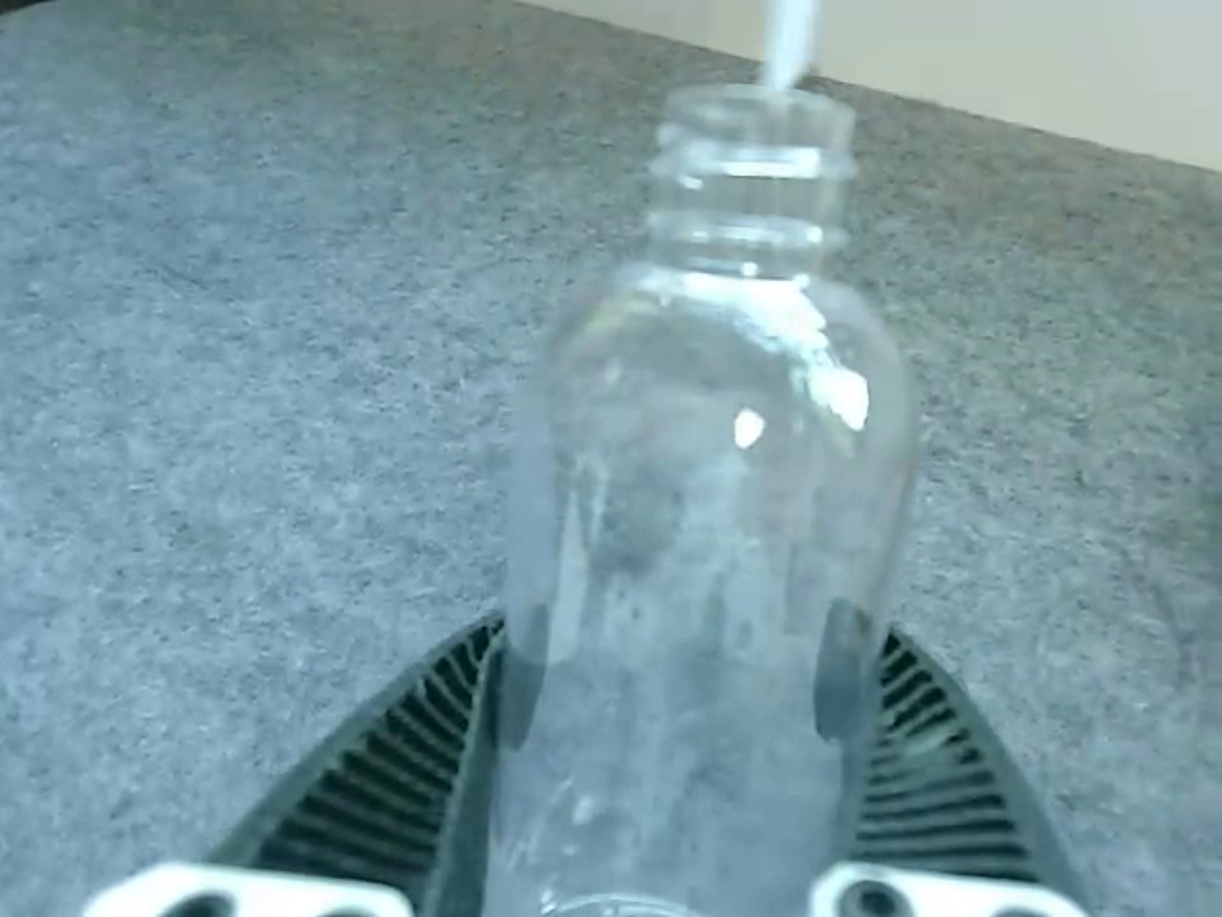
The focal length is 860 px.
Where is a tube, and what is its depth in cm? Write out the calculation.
Pixel: (789, 39)
Endpoints: (768, 41), (817, 49)
Apparent size = √((817 − 768)² + (49 − 41)²) = 50 px
Actual size ≈ 2.6 cm
Depth = focal length × actual size / apparent size = 860 × 2.6 / 50 = 44.7 cm
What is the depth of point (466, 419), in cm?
26.7
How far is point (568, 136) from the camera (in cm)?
39.4
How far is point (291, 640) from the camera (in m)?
0.214
